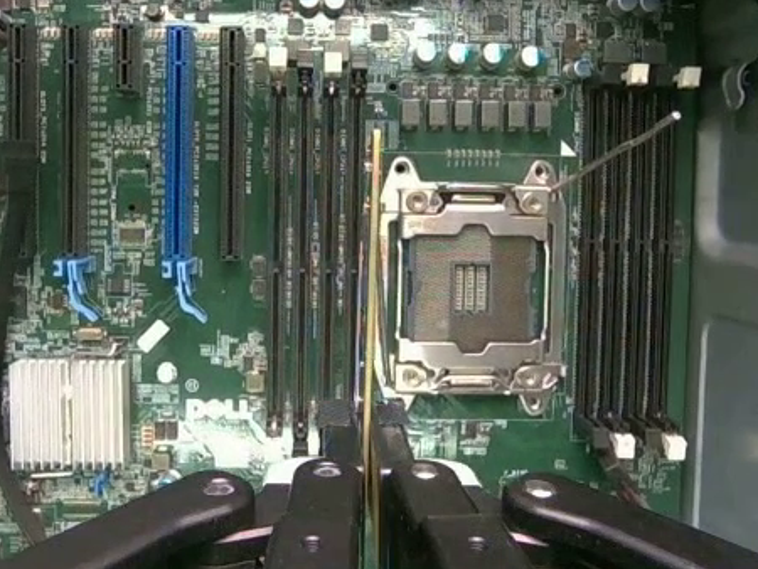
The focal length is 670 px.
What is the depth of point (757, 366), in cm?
23.4
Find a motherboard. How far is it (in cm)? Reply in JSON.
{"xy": [202, 81], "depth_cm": 26.2}
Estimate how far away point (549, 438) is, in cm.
27.0
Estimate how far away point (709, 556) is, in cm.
8.4
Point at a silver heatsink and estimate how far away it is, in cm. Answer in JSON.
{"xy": [68, 404], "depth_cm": 25.9}
